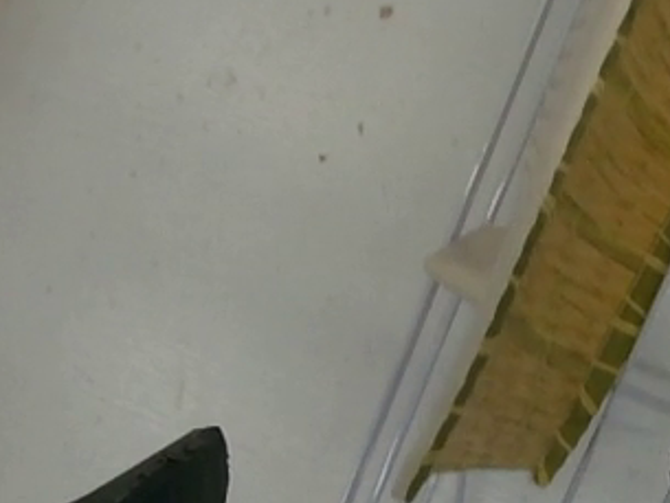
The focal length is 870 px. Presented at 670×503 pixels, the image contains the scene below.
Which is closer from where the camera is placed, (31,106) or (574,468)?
(574,468)

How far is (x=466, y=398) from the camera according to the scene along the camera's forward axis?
193 mm

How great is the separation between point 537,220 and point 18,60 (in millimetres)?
288

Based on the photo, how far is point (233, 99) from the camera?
371 mm

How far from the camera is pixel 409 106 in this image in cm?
35.2

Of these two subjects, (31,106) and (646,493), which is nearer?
(646,493)

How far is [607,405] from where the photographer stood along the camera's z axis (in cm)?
32.5

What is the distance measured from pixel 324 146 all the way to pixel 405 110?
3.6cm

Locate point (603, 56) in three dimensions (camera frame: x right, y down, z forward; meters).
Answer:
(0.054, -0.040, 0.173)

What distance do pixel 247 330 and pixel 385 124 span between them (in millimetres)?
103

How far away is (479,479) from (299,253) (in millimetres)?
119

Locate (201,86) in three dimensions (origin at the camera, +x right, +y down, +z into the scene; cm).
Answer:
(-5.4, -6.8, 37.5)

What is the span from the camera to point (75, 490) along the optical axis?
1.287 feet

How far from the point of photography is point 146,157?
38.2cm

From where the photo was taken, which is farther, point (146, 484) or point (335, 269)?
point (335, 269)

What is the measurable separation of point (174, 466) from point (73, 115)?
0.290 metres

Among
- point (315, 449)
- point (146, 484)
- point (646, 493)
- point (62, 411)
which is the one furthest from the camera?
point (62, 411)

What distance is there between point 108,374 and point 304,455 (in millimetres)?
93

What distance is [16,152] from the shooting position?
39.8 centimetres

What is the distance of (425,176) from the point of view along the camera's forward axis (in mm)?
350

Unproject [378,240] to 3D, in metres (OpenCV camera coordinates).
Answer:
(0.019, -0.004, 0.355)

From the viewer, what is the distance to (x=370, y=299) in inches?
14.04

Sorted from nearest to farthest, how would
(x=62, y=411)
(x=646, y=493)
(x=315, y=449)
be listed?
(x=646, y=493)
(x=315, y=449)
(x=62, y=411)
